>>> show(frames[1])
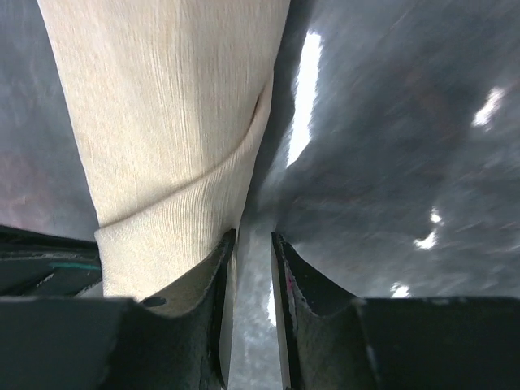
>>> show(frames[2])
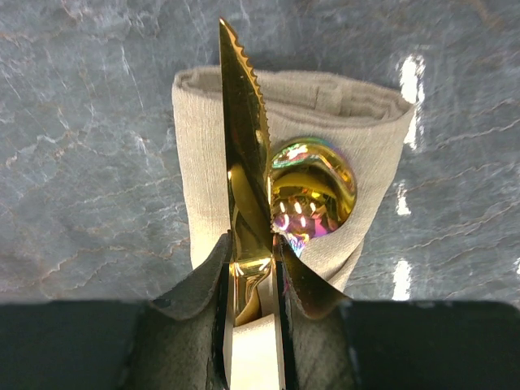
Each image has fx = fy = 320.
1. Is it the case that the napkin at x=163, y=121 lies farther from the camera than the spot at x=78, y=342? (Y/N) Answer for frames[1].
Y.
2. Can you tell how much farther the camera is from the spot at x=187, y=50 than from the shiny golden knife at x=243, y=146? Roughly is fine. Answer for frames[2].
Roughly 33 millimeters farther from the camera.
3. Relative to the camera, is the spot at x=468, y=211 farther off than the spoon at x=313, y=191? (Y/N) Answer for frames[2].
Y.
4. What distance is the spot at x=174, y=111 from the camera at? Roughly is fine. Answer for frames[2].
Somewhere near 122 millimeters.
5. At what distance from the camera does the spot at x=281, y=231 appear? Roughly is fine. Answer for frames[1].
Somewhere near 147 millimeters.
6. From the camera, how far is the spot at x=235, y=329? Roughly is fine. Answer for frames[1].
About 206 millimeters.
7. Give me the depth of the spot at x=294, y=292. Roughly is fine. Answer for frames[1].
85 millimeters or so.
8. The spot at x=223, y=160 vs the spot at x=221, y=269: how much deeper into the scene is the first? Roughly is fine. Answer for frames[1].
About 24 millimeters further away.
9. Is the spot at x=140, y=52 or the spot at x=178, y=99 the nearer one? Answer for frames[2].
The spot at x=178, y=99 is nearer.
